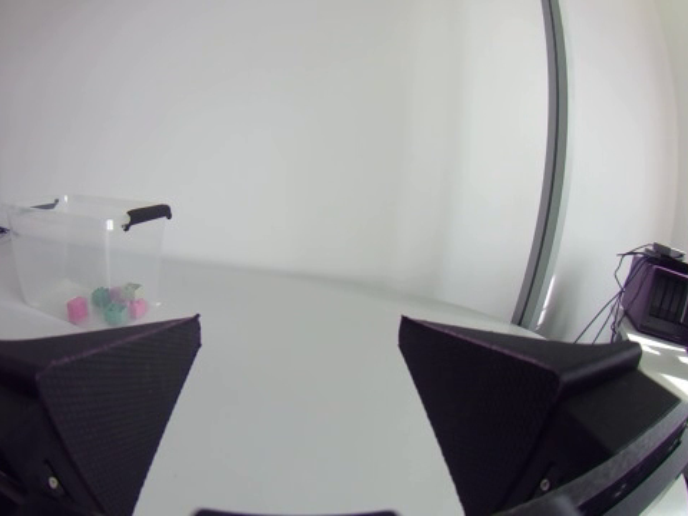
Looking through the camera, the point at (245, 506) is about 199 millimeters away.
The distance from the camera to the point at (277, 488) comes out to 226 millimeters.
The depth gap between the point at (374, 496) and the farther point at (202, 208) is 510 millimeters.
